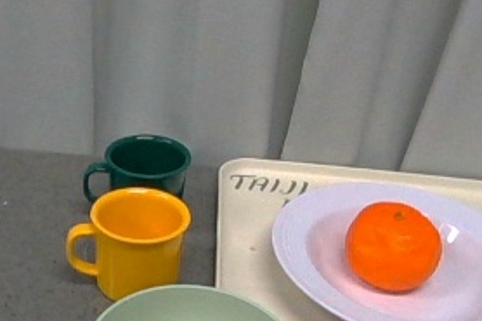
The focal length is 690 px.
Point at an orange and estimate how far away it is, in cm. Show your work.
Position in the image: (390, 243)
Endpoints: (353, 220), (432, 273)
Apparent span = √((432 − 353)² + (273 − 220)²) = 95 px
Actual span ≈ 7.5 cm
Depth = focal length × actual span / apparent span = 690 × 7.5 / 95 = 54.5 cm
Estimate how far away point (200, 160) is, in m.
0.756
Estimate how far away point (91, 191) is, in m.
0.640
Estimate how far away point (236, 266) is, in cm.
59.9
